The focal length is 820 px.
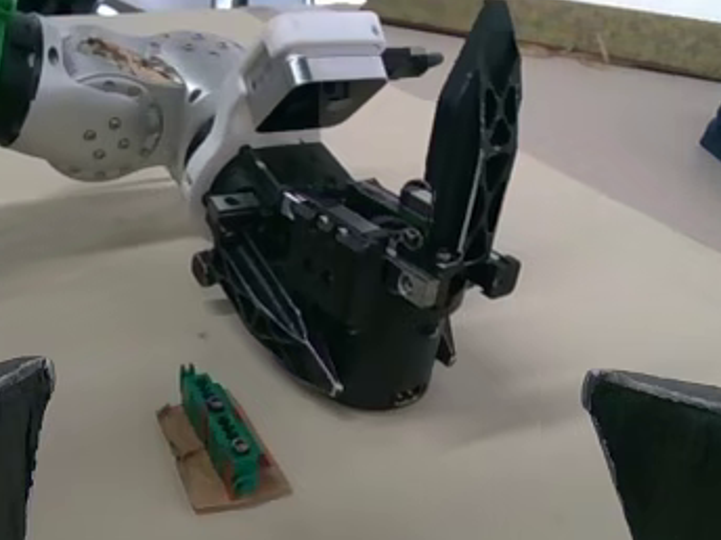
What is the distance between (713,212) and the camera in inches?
19.23

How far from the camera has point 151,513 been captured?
229 mm

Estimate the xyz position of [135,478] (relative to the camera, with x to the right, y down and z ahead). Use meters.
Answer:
(-0.067, 0.062, 0.240)

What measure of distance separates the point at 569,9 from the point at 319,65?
56.1cm

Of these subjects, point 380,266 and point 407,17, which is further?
point 407,17

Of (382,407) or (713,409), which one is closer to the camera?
(713,409)

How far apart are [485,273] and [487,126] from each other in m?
0.05

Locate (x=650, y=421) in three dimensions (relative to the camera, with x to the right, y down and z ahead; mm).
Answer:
(31, 16, 92)

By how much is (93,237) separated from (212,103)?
0.09 m

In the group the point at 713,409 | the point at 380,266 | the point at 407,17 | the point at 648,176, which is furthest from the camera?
the point at 407,17

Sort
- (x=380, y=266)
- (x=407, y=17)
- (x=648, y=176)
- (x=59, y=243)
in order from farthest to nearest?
(x=407, y=17), (x=648, y=176), (x=59, y=243), (x=380, y=266)

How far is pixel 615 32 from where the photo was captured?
0.77 meters

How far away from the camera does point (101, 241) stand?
0.37 metres

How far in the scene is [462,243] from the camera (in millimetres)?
253

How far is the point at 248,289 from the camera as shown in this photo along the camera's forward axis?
0.31 metres

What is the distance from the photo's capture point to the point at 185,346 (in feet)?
1.00

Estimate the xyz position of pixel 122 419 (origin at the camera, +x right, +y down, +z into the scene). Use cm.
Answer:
(-7.7, 4.9, 26.3)

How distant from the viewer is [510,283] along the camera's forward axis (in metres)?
0.27

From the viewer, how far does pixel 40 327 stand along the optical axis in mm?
304

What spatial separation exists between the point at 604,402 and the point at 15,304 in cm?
27.0

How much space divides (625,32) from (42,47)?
0.59m

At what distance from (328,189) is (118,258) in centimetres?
11.4

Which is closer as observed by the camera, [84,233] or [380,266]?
[380,266]
